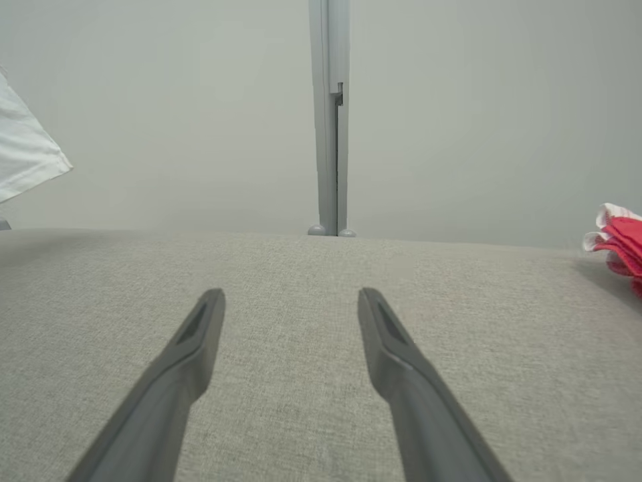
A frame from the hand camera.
Query: Range to the spot at column 415, row 55?
a) 18.8 cm b) 31.7 cm c) 53.5 cm d) 90.2 cm
Result: c) 53.5 cm
Query: I'd like the distance from the camera to the spot at column 305, row 392.
a) 10.4 cm b) 27.9 cm c) 17.0 cm
Result: c) 17.0 cm
Query: How much distance separates the camera from the spot at column 166, row 95?
a) 41.8 cm b) 26.8 cm c) 17.2 cm d) 65.3 cm
Result: d) 65.3 cm
Query: Which sits in front relative to the camera, the spot at column 130, row 410 or the spot at column 399, row 237?
a) the spot at column 399, row 237 b) the spot at column 130, row 410
Result: b) the spot at column 130, row 410
